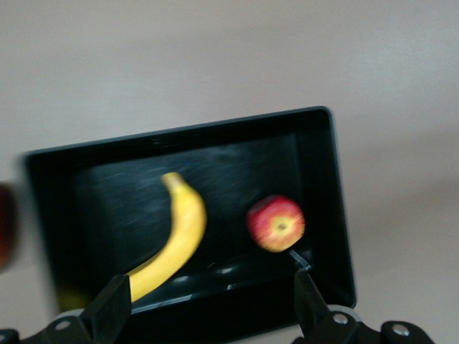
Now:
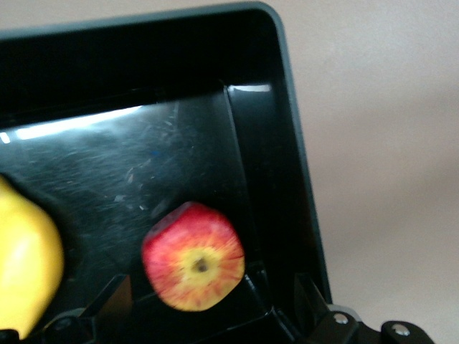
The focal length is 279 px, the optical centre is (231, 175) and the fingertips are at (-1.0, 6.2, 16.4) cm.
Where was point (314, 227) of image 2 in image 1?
[342, 215]
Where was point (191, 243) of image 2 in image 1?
[279, 214]
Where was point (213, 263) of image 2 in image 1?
[289, 225]
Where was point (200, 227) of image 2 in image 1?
[284, 206]
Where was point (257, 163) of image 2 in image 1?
[311, 176]
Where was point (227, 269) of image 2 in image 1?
[296, 228]
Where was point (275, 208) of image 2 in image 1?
[321, 200]
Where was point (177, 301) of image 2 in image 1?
[268, 244]
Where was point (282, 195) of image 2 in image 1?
[326, 193]
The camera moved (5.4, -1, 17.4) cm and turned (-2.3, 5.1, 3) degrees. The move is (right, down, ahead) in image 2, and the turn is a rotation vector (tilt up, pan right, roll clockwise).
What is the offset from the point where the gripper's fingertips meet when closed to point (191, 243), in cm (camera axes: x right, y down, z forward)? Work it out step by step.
Match in image 1: (279, 214)
Lens distortion: small
Without the rotation = (279, 214) rotated by (2.3, -5.1, -3) degrees = (255, 200)
Shift in x = 255 - 191 = 64 px
Pixels from centre = 255 - 231 = 24 px
Depth = (focal length × move right - pixels from centre × move ahead) / shift = (279 × 5.4 - 24 × 17.4) / 64 = (1506.6 - 417.6) / 64 = 1089 / 64 = 17.0 cm
Right of the camera = (x - centre x) × depth / focal length = (191 - 231) × 17.0 / 279 = -2.4 cm
Down from the camera = (y - centre y) × depth / focal length = (243 - 175) × 17.0 / 279 = 4.1 cm
Offset = (right, down, depth) - fingertips = (-2.4, 4.1, 17.0) - (-1.0, 6.2, 16.4) = (-1.4, -2.1, 0.6) cm
Is that point where the fingertips would close? no
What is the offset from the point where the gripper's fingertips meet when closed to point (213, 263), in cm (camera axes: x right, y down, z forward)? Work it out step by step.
Match in image 1: (289, 225)
Lens distortion: small
Without the rotation = (289, 225) rotated by (2.3, -5.1, -3) degrees = (265, 210)
Shift in y = 210 - 263 = -53 px
Pixels from centre = 210 - 175 = 35 px
Depth = (focal length × move down - pixels from centre × move ahead) / shift = (279 × (-1) - 35 × 17.4) / (-53) = (-279 - 609) / (-53) = -888 / (-53) = 16.8 cm
Right of the camera = (x - centre x) × depth / focal length = (213 - 231) × 16.8 / 279 = -1.1 cm
Down from the camera = (y - centre y) × depth / focal length = (263 - 175) × 16.8 / 279 = 5.3 cm
Offset = (right, down, depth) - fingertips = (-1.1, 5.3, 16.8) - (-1.0, 6.2, 16.4) = (-0.1, -0.9, 0.4) cm
Is that point where the fingertips would close? yes
